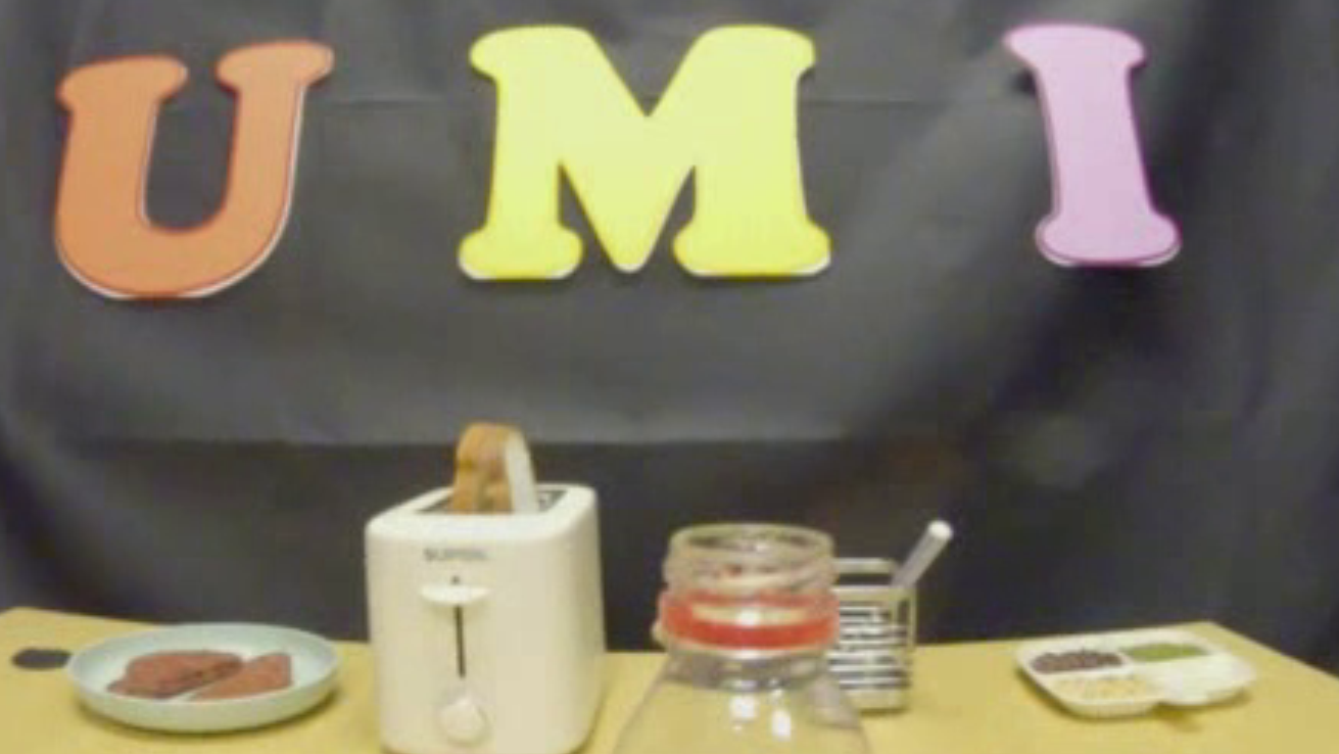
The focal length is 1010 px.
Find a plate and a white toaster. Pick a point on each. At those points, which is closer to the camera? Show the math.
Plate: pixel (240, 642), depth ≈ 70.1 cm
White toaster: pixel (485, 580), depth ≈ 52.6 cm
Comparison: 52.6 < 70.1
Closer: white toaster
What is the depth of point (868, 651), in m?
0.623
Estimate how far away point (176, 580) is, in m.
0.885
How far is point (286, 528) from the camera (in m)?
0.884
